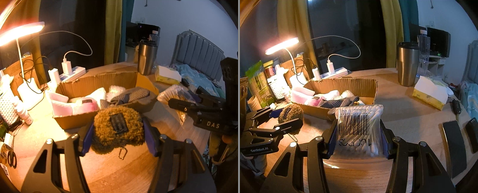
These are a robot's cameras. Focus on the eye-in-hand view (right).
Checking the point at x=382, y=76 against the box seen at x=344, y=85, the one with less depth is the box seen at x=344, y=85.
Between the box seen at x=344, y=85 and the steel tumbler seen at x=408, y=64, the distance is 23 cm.
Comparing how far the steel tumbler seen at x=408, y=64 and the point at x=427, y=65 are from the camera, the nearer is the steel tumbler seen at x=408, y=64.
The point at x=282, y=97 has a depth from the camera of 38 cm.
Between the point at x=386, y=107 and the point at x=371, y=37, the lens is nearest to the point at x=386, y=107.
